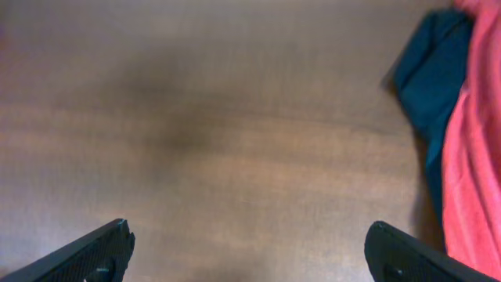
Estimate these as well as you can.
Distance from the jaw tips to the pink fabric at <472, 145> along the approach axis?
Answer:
217 mm
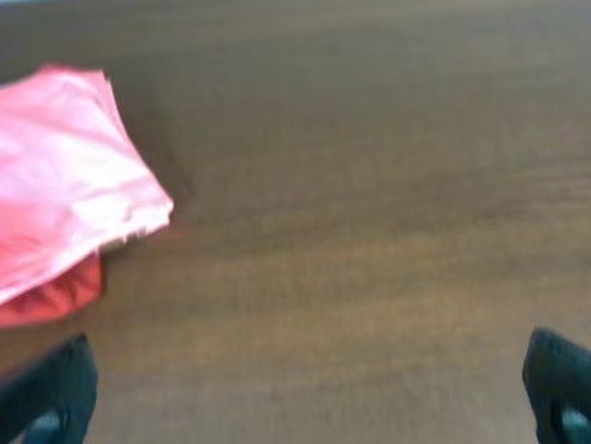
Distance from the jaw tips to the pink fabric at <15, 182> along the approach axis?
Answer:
207 mm
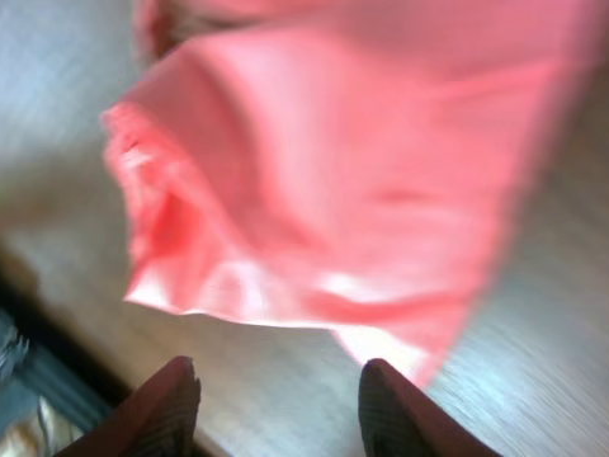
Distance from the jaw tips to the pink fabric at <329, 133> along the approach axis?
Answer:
139 mm
